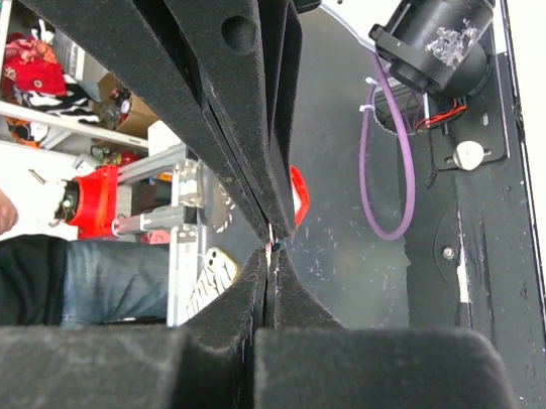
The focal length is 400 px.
Out of the surface at x=103, y=150 and the surface at x=476, y=24, closest to the camera is the surface at x=476, y=24.
The surface at x=79, y=211 sits 33 inches from the camera.
In this image, the depth of the surface at x=260, y=273 is roughly 5 inches.
